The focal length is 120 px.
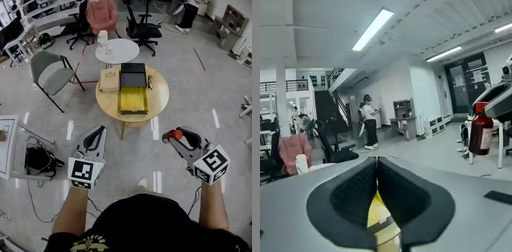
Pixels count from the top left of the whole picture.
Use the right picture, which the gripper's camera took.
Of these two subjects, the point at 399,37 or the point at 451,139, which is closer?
the point at 399,37

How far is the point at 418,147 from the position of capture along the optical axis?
10.792 ft

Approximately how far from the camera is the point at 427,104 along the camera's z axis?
4115 mm

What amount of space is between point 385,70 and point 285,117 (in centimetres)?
370.0

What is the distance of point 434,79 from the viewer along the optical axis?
4379 millimetres

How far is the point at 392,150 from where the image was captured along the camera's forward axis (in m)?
3.41

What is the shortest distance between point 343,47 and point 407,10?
181.2 cm

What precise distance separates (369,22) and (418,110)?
9.535 ft

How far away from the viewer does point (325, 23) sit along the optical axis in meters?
1.51

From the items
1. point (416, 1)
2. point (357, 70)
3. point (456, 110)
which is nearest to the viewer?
point (416, 1)

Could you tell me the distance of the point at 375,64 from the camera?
3.80 m

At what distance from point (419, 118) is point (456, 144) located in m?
1.43

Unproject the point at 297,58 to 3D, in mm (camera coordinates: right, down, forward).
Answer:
(-2404, -1740, 2445)

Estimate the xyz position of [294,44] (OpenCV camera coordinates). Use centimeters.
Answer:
(-182.7, -152.3, 163.6)

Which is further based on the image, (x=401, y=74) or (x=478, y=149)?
(x=401, y=74)

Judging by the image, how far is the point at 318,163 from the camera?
9.260 ft

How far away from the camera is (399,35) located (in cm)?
230.9
